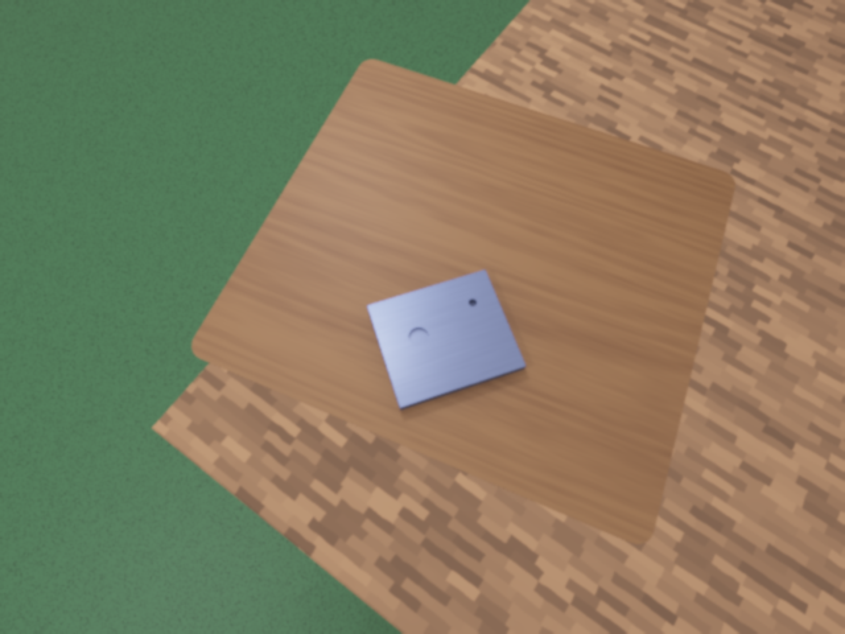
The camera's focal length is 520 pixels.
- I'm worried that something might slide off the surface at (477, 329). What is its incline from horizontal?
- 0 degrees.
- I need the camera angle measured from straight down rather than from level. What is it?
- 21 degrees.
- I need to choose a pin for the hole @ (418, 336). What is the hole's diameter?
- 19 millimetres.
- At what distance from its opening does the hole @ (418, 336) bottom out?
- 3 millimetres.
